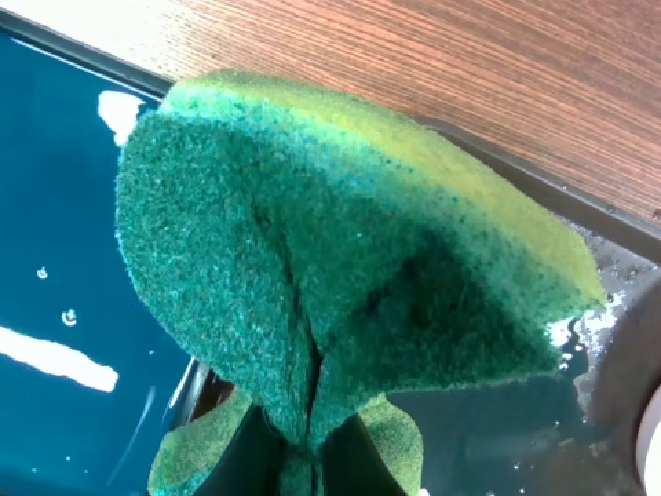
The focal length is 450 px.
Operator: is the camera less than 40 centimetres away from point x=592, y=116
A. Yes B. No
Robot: A
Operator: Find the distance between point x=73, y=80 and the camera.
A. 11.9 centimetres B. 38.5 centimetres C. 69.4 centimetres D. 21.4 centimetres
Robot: D
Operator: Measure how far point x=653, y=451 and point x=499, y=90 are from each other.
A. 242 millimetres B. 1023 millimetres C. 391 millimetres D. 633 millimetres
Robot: A
